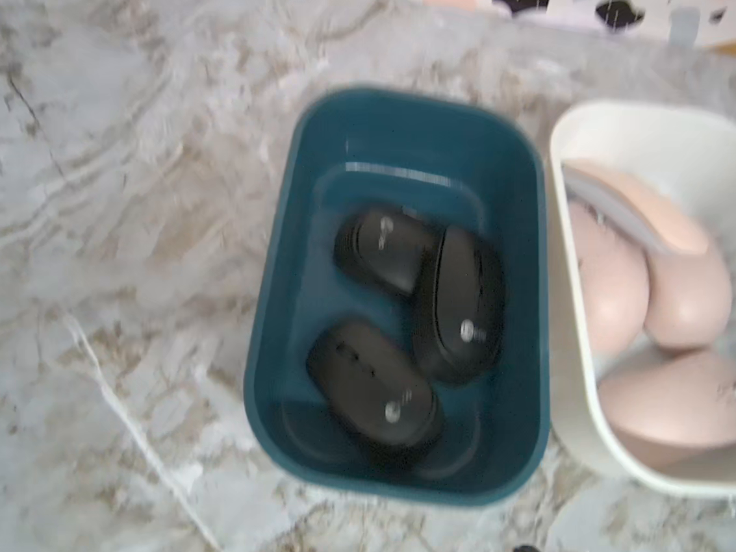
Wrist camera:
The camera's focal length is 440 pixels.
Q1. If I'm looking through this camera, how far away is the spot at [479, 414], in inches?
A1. I'd estimate 11.3 inches.

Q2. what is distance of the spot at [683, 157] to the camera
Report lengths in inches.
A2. 14.0 inches, roughly.

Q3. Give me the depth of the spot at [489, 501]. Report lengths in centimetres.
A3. Close to 21.0 centimetres.

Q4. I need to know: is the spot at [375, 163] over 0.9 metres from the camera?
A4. No

